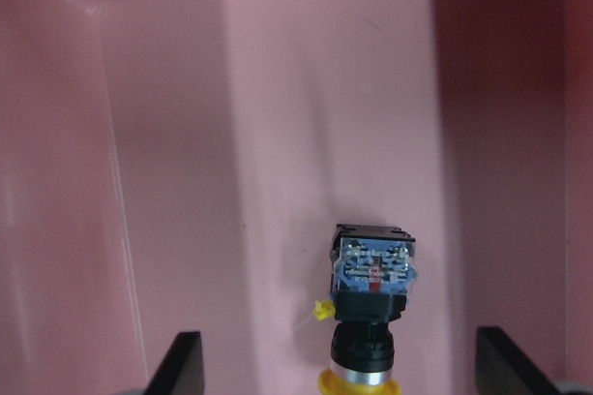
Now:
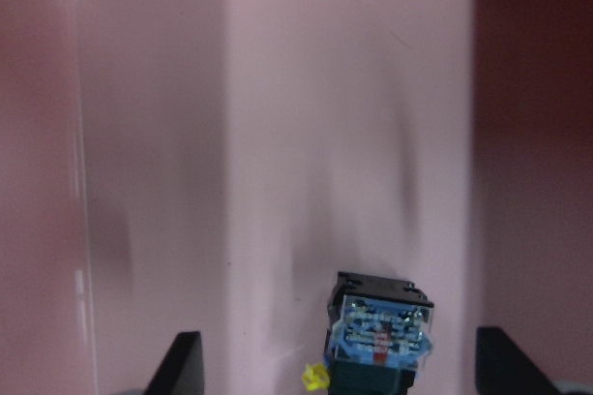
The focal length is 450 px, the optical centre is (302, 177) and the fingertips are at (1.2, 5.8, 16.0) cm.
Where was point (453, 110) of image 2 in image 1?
[421, 80]
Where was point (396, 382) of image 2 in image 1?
[389, 306]
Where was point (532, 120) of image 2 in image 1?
[492, 84]
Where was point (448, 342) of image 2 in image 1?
[434, 276]
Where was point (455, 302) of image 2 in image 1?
[437, 242]
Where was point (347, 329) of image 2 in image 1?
[346, 265]
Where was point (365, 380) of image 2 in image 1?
[363, 306]
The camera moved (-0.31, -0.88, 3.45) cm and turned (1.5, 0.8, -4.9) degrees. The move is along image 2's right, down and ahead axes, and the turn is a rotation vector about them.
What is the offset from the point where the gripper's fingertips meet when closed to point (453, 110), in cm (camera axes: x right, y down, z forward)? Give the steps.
Match in image 1: (421, 80)
Lens distortion: small
Corrected for the turn = (421, 80) rotated by (-1.5, -0.8, 4.9) degrees = (421, 103)
Parallax in x = 421 - 453 = -32 px
Pixels from centre = 421 - 302 = 119 px
Depth = (focal length * move right - pixels from centre * move ahead) / parallax = (450 * (-0.31) - 119 * 3.45) / (-32) = (-139.5 - 410.55) / (-32) = -550.05 / (-32) = 17.2 cm
Right of the camera = (x - centre x) * depth / focal length = (453 - 302) * 17.2 / 450 = 5.8 cm
Down from the camera = (y - centre y) * depth / focal length = (110 - 177) * 17.2 / 450 = -2.6 cm
From the fingertips = (right, down, depth) - fingertips = (5.8, -2.6, 17.2) - (1.2, 5.8, 16.0) = (4.6, -8.4, 1.2) cm
Between the fingers? no
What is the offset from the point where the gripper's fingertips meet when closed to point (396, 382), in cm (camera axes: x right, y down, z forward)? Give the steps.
Match in image 1: (389, 306)
Lens distortion: small
Corrected for the turn = (389, 306) rotated by (-1.5, -0.8, 4.9) degrees = (371, 325)
Parallax in y = 325 - 382 = -57 px
Pixels from centre = 325 - 177 = 148 px
Depth = (focal length * move down - pixels from centre * move ahead) / parallax = (450 * (-0.88) - 148 * 3.45) / (-57) = (-396 - 510.6) / (-57) = -906.6 / (-57) = 15.9 cm
Right of the camera = (x - centre x) * depth / focal length = (396 - 302) * 15.9 / 450 = 3.3 cm
Down from the camera = (y - centre y) * depth / focal length = (382 - 177) * 15.9 / 450 = 7.2 cm
From the fingertips = (right, down, depth) - fingertips = (3.3, 7.2, 15.9) - (1.2, 5.8, 16.0) = (2.1, 1.4, -0.1) cm
Between the fingers? maybe
